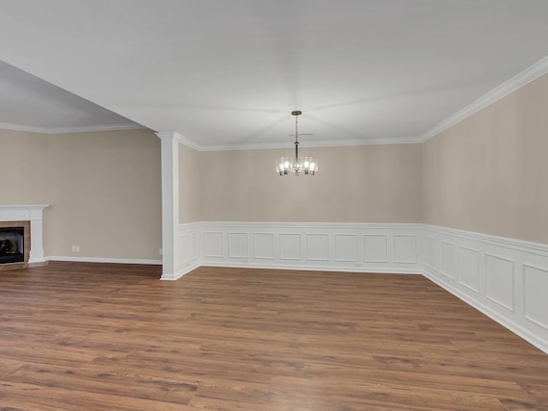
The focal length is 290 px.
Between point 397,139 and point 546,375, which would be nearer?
point 546,375

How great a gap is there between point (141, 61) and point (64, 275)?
15.1 ft

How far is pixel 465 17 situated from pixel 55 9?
2769 millimetres

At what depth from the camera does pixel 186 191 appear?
18.9ft

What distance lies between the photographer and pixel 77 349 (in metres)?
2.61

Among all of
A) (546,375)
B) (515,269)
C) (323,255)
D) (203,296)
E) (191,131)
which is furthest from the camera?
(323,255)

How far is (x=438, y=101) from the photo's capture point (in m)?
3.79

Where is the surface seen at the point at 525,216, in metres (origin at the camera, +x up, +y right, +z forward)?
(-0.11, 2.52, 3.05)

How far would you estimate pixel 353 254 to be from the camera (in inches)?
233

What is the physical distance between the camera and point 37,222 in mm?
6140

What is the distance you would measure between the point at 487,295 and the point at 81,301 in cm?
527

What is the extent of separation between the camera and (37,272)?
5456 mm

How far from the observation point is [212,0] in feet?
6.01

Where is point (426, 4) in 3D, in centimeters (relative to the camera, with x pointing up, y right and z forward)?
(130, 98, 193)

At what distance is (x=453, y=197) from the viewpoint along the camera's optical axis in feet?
14.8

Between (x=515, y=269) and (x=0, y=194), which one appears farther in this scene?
(x=0, y=194)

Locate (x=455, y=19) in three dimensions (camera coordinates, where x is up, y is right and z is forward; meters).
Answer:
(1.30, 1.26, 2.10)

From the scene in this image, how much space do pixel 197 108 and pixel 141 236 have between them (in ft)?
11.9

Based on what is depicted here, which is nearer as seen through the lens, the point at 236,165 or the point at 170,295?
the point at 170,295

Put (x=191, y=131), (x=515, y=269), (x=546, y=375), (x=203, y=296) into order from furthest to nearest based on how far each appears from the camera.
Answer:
(x=191, y=131), (x=203, y=296), (x=515, y=269), (x=546, y=375)

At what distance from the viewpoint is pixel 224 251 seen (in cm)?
631

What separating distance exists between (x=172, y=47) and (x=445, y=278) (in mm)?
4959

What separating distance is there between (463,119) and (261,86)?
9.76ft
